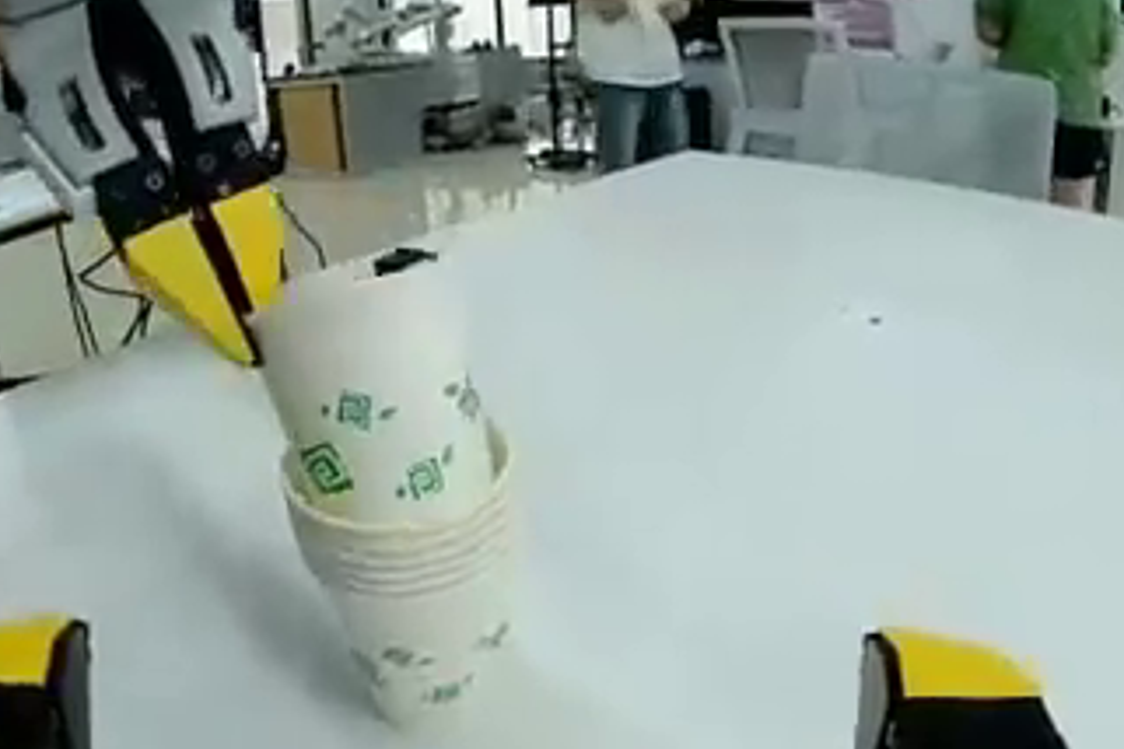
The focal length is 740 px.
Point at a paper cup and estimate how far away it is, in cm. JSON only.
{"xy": [369, 379], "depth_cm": 18.8}
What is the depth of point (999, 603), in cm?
24.3
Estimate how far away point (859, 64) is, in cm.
104.2
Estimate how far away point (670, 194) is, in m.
0.989
